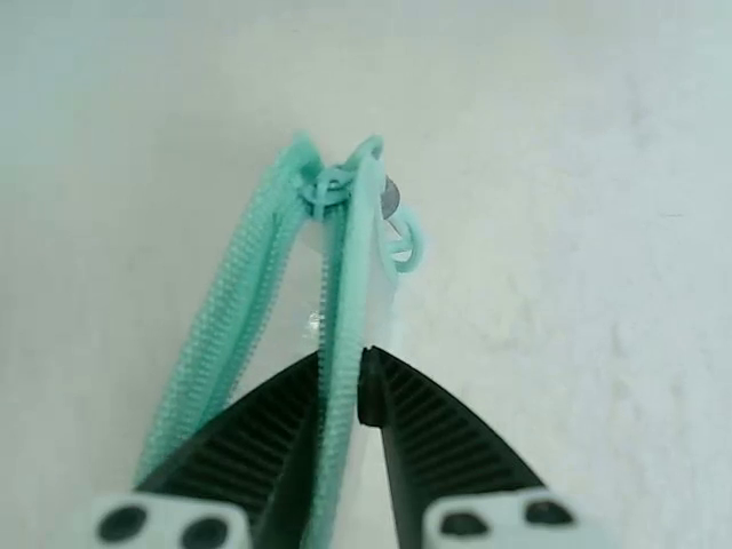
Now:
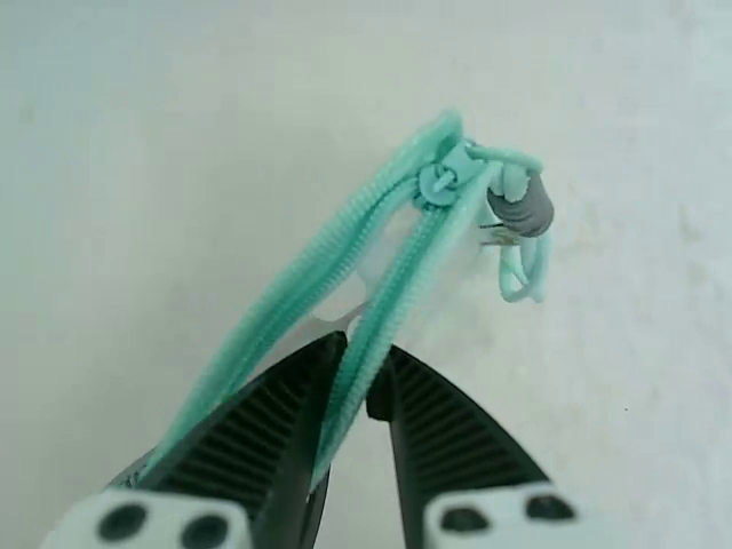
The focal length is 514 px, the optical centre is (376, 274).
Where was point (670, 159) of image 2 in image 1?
[606, 260]
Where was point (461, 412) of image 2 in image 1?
on the gripper
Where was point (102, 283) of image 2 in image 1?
out of view
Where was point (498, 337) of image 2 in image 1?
hidden
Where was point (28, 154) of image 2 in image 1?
out of view
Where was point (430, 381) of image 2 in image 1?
on the gripper
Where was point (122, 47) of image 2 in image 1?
[42, 34]
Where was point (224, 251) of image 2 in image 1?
[130, 285]
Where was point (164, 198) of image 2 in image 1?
[67, 214]
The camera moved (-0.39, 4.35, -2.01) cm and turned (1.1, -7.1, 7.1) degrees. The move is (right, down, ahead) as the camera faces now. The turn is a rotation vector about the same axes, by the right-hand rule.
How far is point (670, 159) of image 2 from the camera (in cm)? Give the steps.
In image 1: (606, 260)
Lens distortion: small
With the camera's turn undone = (606, 260) rotated by (-1.1, 7.1, -7.1) degrees = (684, 235)
Disparity in y = 235 − 159 = 76 px
Pixels from centre = 235 − 274 = -39 px
Depth = (focal length × move down − pixels from centre × move ahead) / disparity = (514 × 4.35 − (-39) × (-2.01)) / 76 = (2235.9 − 78.39) / 76 = 2157.51 / 76 = 28.4 cm
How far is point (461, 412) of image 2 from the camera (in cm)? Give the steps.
In image 1: it moves with the camera, so can't triangulate
Depth by eye ≈ 10.5 cm
